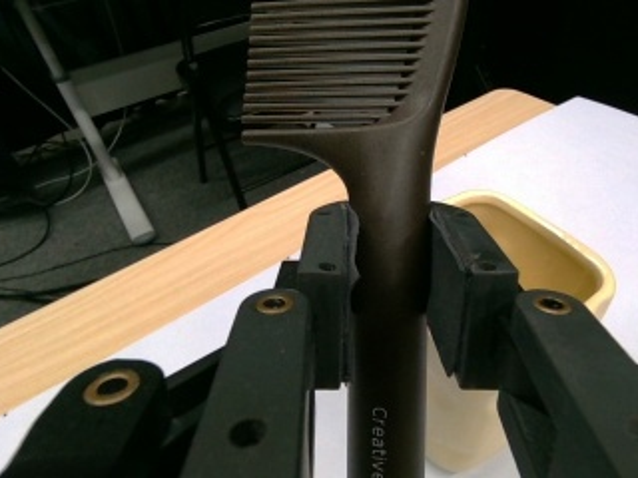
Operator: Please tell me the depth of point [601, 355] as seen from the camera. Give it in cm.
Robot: 5.7 cm
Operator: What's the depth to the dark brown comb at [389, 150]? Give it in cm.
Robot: 9.4 cm
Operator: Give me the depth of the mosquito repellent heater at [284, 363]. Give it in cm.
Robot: This photo doesn't show any mosquito repellent heater.
